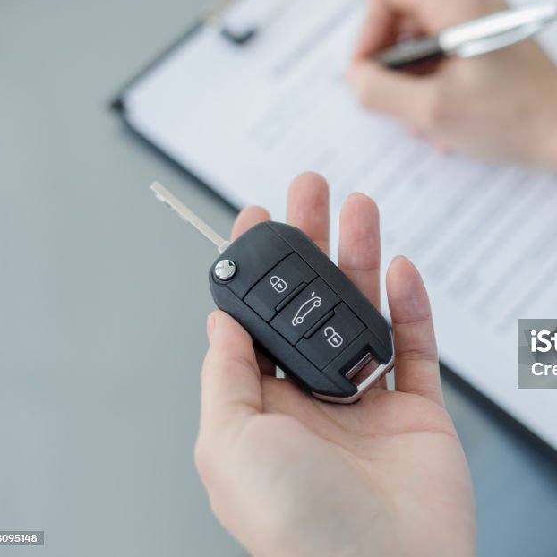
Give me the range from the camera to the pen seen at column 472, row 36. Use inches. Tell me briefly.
Looks like 19.9 inches.
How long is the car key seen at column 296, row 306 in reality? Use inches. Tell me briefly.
Around 4.2 inches, longest side.
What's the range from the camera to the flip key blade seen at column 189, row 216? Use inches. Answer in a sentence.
Its depth is about 16.5 inches.
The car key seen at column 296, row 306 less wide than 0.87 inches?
Nope.
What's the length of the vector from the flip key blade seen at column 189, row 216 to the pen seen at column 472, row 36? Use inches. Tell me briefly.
Best guess: 6.5 inches.
